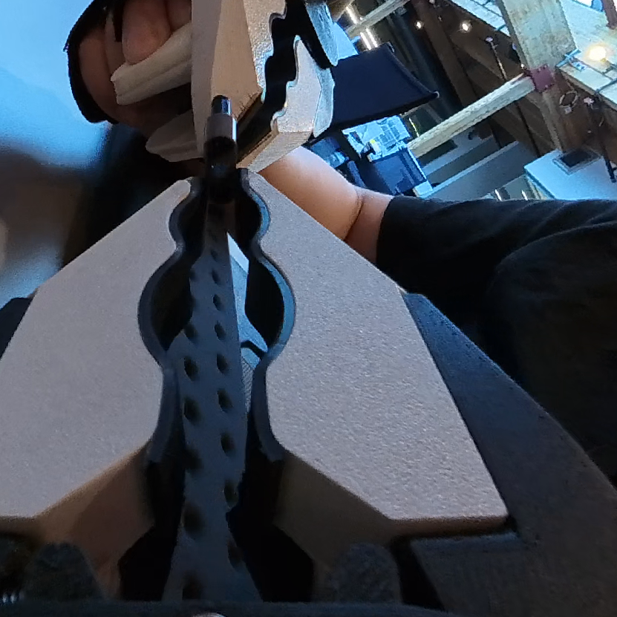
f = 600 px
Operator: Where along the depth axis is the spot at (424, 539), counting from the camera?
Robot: 6.9 centimeters
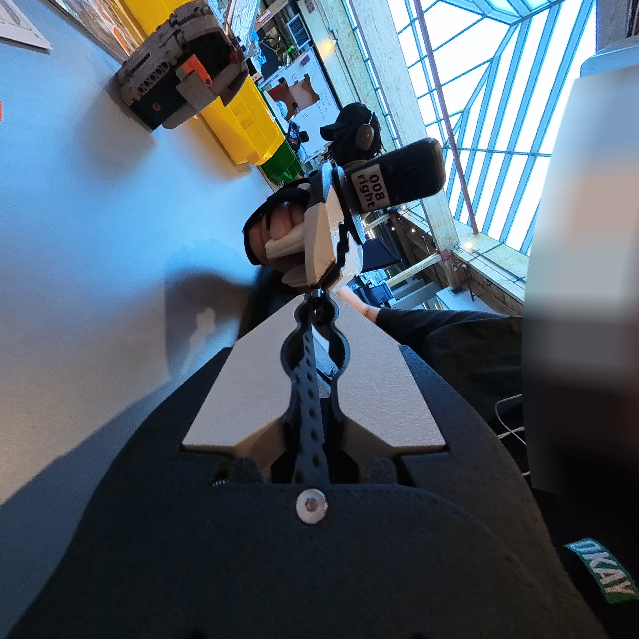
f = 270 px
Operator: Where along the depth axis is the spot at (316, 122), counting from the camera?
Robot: 344.2 centimeters
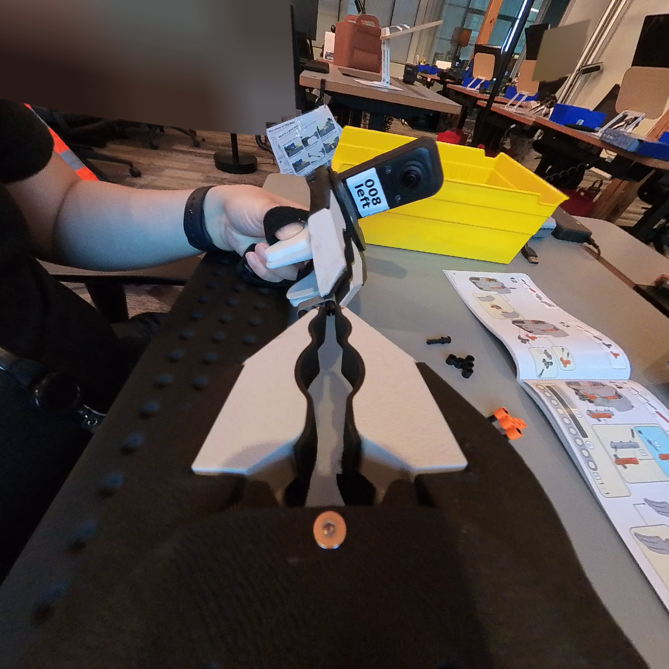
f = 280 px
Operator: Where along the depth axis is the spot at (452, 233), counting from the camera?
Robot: 38.4 centimeters
